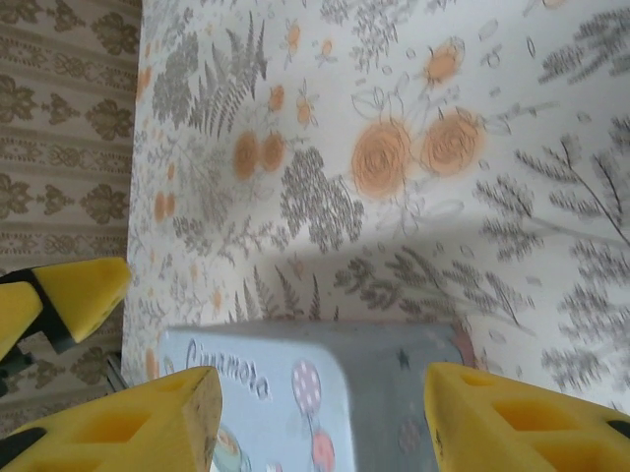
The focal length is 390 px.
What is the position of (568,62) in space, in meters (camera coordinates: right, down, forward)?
(0.091, -0.063, 0.137)

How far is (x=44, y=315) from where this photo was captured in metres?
0.251

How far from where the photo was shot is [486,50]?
16.1 cm

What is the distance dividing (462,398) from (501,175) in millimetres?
110

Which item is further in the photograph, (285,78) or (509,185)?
(285,78)

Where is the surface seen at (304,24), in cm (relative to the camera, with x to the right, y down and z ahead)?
(-0.9, -14.4, 25.9)

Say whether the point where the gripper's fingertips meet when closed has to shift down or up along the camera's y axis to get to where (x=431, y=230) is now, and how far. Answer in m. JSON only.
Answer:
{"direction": "up", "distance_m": 0.038}

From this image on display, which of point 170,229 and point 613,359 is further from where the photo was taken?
point 170,229

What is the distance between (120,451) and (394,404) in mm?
88

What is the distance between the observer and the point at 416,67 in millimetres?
188

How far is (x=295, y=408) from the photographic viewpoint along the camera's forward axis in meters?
0.129

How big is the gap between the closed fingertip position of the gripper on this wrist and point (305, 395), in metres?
0.037

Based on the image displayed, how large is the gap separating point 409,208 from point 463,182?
1.17 inches

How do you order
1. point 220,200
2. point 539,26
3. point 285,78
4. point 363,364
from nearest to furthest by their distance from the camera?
point 363,364 → point 539,26 → point 285,78 → point 220,200

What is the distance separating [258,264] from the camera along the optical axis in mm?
295

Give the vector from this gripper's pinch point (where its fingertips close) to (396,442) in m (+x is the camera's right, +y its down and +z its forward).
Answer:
(0.024, 0.030, 0.028)

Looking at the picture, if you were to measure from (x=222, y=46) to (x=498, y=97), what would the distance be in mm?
284

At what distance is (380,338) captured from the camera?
142mm

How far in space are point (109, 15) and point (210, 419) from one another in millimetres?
747

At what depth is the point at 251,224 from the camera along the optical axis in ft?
0.999

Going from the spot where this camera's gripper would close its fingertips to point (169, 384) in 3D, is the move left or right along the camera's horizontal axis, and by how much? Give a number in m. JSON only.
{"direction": "left", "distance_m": 0.032}

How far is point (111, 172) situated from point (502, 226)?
0.664 m

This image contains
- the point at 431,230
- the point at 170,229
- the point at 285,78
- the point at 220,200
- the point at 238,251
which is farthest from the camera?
the point at 170,229

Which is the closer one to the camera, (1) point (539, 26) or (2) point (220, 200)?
(1) point (539, 26)

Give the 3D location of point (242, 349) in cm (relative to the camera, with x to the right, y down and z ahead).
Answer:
(-3.1, 4.7, 15.8)

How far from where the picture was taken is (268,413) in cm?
14.2

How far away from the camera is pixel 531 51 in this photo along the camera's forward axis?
14.7cm
